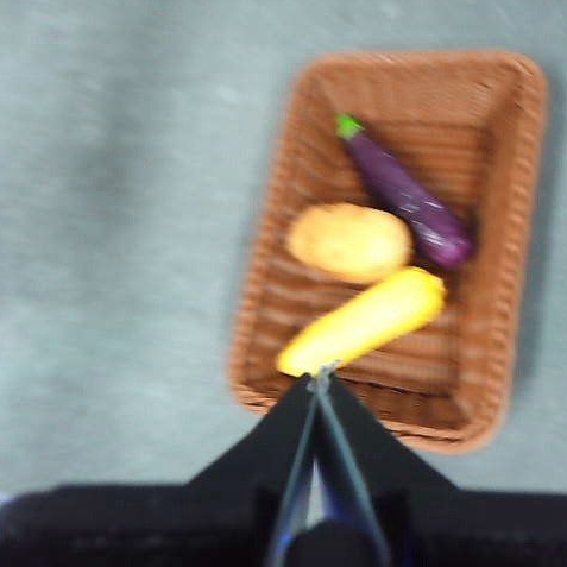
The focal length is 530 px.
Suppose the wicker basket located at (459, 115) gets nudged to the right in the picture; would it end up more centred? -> no
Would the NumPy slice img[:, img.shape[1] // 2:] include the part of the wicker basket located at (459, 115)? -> yes
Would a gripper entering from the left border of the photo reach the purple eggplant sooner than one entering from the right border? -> no
